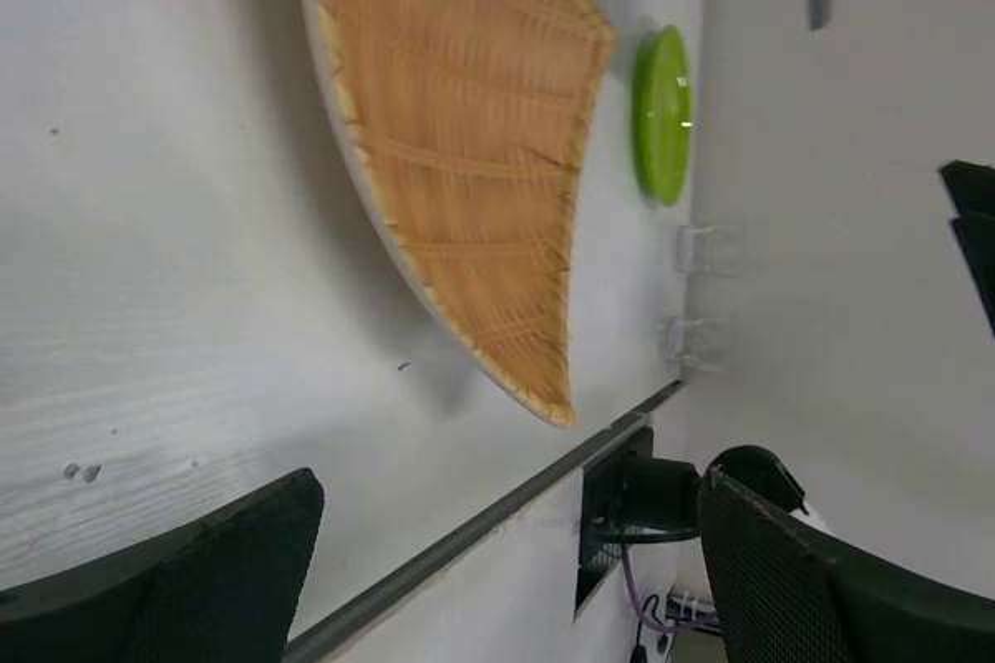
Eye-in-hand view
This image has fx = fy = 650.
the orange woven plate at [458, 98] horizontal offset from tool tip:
27 millimetres to the left.
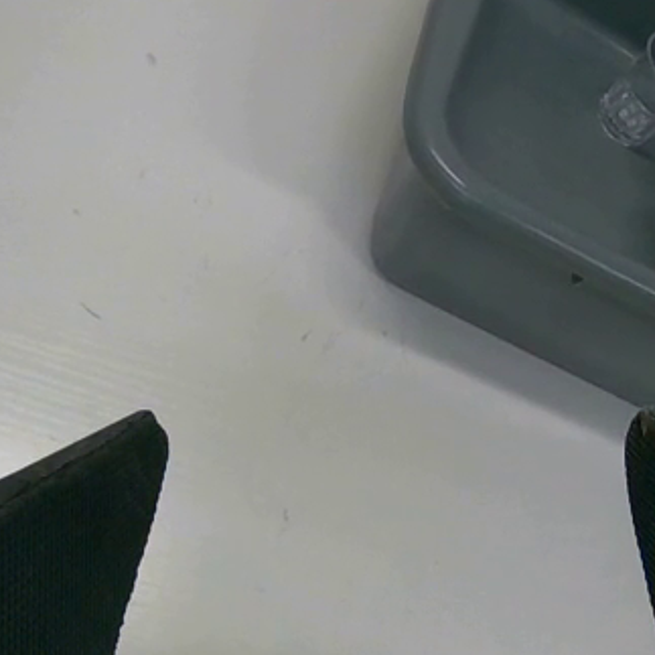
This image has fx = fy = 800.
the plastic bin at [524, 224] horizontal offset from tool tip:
51 millimetres to the right.
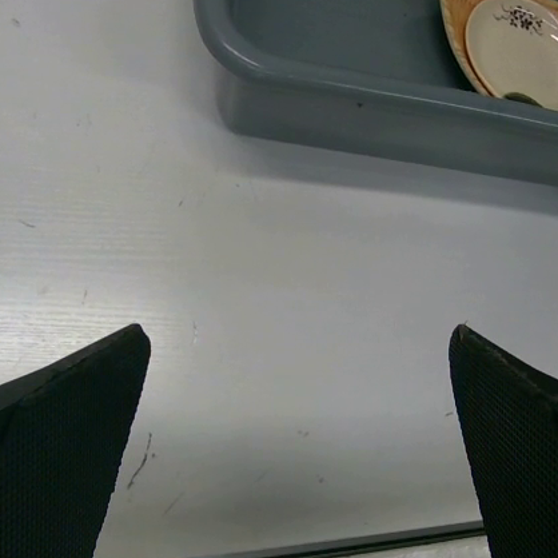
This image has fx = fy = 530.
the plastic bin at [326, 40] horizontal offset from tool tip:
12 millimetres to the right.
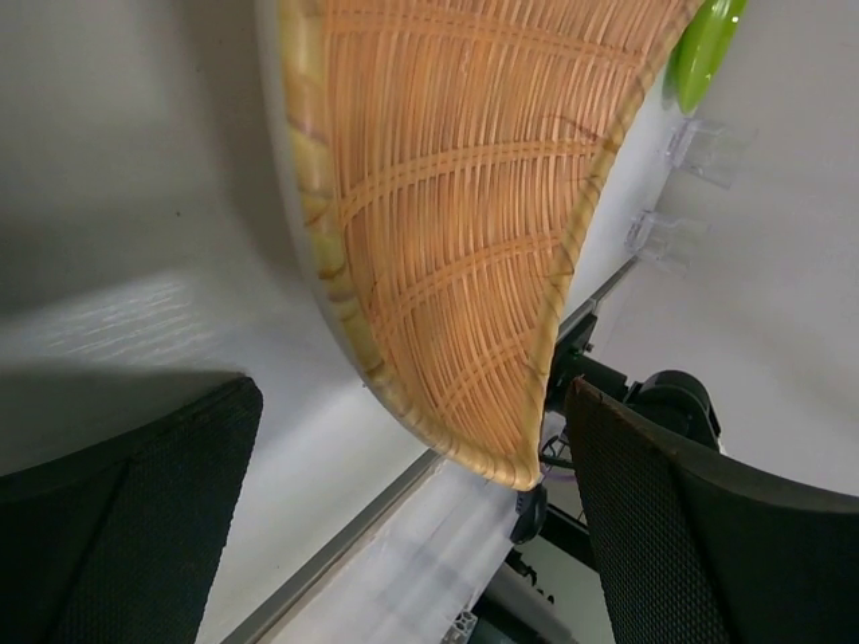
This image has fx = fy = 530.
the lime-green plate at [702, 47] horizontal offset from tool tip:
209 millimetres to the right.
